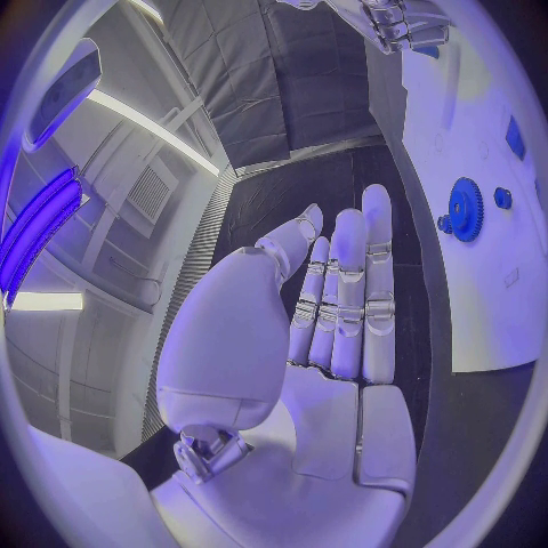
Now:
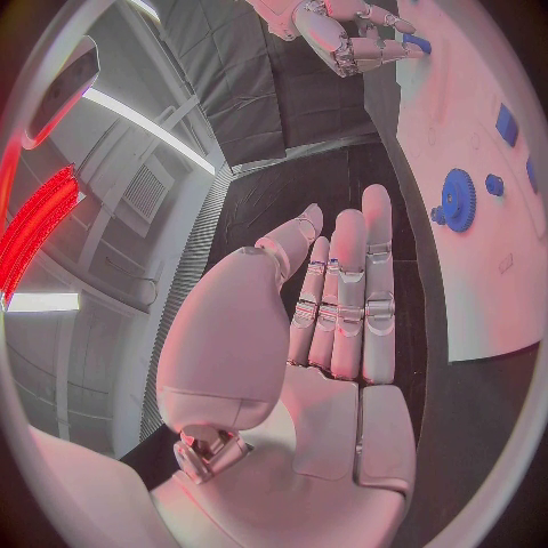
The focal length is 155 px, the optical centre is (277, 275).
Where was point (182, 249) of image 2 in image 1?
[185, 250]
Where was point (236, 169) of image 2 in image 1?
[240, 171]
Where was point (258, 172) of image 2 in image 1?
[262, 175]
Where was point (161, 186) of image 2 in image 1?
[165, 187]
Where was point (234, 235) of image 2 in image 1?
[238, 237]
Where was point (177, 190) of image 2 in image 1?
[181, 191]
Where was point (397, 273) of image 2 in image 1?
[402, 278]
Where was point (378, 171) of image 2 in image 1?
[383, 175]
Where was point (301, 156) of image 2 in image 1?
[306, 159]
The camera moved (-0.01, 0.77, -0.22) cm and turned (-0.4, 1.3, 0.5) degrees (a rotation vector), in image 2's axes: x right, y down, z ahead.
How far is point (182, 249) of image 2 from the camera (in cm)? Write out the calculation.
Match in image 1: (185, 250)
Lens distortion: too large to triangulate
Depth: about 128.6 cm
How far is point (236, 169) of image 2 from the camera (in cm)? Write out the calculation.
Match in image 1: (240, 171)
Lens distortion: too large to triangulate
Depth: about 143.8 cm
